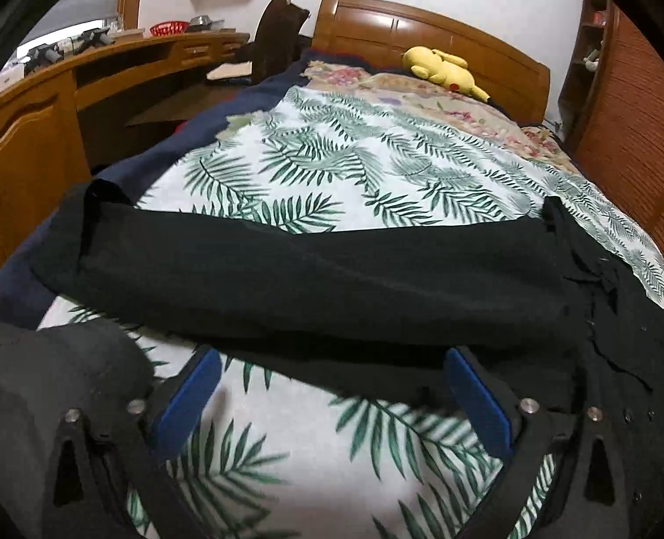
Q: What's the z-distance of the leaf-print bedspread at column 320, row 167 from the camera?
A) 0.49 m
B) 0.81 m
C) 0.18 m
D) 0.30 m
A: D)
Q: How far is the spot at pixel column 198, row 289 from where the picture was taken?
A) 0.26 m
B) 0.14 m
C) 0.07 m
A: B)
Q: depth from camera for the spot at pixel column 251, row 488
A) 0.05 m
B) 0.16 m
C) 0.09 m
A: C)
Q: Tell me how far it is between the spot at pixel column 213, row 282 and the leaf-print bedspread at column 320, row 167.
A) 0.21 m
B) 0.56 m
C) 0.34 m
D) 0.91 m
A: A)
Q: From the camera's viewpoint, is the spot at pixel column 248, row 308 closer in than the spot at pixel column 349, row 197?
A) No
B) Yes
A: B)
